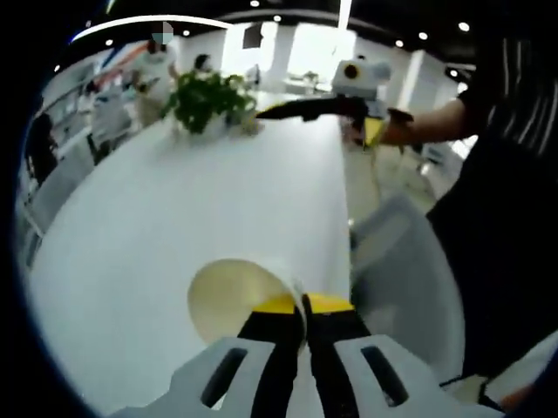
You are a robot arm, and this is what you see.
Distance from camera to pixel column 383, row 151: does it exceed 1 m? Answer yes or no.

Yes.

